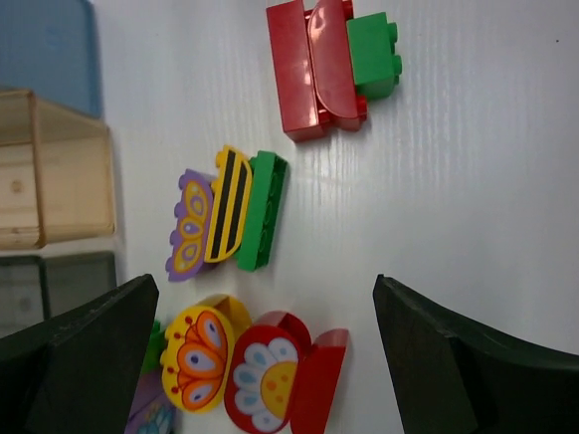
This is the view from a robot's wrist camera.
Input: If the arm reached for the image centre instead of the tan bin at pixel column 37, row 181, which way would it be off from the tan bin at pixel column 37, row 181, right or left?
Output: Right.
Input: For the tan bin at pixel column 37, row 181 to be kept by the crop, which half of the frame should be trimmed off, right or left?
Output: Right.
